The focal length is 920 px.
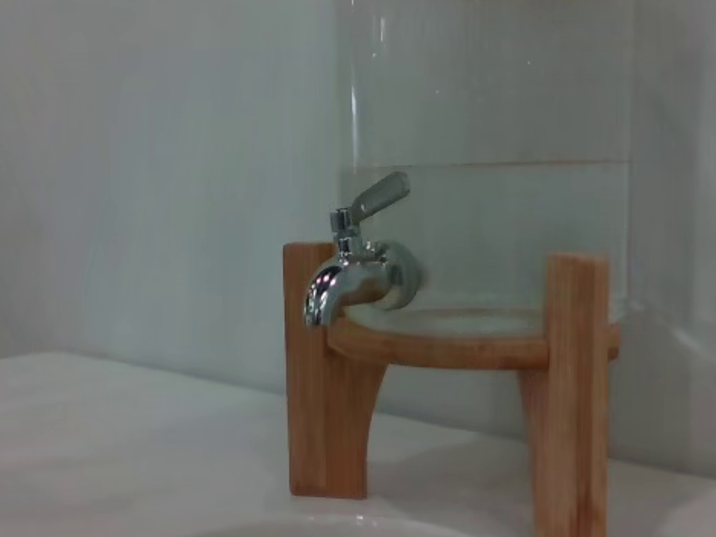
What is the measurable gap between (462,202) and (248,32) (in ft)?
1.300

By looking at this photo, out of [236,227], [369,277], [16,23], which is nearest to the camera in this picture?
[369,277]

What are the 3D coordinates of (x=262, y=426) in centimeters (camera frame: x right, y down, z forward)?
(-7.1, 11.8, 69.0)

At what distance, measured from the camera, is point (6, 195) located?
1039 mm

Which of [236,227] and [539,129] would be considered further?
[236,227]

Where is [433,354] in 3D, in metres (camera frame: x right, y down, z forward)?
(0.035, 0.040, 0.425)

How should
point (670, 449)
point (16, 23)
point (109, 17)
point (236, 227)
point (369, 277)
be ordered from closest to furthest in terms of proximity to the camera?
point (369, 277)
point (670, 449)
point (236, 227)
point (109, 17)
point (16, 23)

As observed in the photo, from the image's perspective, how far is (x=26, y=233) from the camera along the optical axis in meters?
1.021

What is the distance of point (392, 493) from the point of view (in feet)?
1.753

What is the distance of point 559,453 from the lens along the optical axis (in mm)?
416

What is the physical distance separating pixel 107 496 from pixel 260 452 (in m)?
0.116

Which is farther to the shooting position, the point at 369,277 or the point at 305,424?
the point at 305,424

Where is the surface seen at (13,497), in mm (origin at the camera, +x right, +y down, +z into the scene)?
(-196, 131, 531)

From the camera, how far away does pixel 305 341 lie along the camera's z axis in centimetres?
50.8

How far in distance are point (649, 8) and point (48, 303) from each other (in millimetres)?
710

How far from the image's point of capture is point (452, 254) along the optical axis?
0.434m

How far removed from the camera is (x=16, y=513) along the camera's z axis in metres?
0.508

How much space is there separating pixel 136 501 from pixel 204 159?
0.369 metres

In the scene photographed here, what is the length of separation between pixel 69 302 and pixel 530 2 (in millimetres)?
692

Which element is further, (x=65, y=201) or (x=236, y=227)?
(x=65, y=201)

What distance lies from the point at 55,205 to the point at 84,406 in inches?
11.66

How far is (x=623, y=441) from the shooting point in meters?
0.582

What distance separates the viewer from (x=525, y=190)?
42.9 cm
